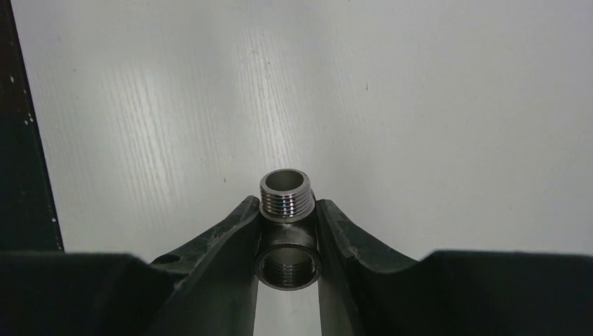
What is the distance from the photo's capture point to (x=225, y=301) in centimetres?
7.5

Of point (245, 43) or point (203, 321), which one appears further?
point (245, 43)

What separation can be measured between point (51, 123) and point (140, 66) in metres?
0.09

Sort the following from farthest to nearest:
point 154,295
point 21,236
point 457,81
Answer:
point 457,81 → point 21,236 → point 154,295

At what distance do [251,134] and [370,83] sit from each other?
0.435ft

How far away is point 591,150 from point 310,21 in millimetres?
368

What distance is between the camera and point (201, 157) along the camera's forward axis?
0.28 m

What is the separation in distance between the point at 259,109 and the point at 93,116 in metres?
0.15

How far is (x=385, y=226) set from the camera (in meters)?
0.31

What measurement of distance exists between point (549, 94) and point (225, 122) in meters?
0.37

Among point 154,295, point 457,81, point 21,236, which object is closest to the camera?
point 154,295

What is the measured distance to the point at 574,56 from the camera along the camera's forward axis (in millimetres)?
357

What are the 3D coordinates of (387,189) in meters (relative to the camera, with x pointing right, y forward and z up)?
(0.095, 0.309, -0.023)

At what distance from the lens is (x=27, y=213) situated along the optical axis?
250 mm

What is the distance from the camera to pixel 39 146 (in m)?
0.25

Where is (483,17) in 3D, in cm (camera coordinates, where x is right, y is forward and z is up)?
(21.3, 33.5, 16.7)

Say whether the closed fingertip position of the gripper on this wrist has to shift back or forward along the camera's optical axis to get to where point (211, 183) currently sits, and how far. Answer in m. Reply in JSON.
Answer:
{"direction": "forward", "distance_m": 0.129}

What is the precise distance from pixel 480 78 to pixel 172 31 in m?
0.33

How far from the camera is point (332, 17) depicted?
302mm

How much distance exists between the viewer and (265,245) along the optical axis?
111mm

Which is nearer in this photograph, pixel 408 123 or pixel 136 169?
pixel 136 169

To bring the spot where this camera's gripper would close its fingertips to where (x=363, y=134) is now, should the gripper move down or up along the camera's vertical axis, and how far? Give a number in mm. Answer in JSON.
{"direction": "up", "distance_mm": 50}

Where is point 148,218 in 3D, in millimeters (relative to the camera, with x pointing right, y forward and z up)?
(-130, 268, -46)

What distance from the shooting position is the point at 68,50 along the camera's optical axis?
0.26 meters

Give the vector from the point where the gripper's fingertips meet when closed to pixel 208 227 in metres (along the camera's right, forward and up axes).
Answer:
(-0.077, 0.127, -0.038)

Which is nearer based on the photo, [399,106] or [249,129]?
[249,129]

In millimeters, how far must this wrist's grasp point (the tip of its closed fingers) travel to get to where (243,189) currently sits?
141
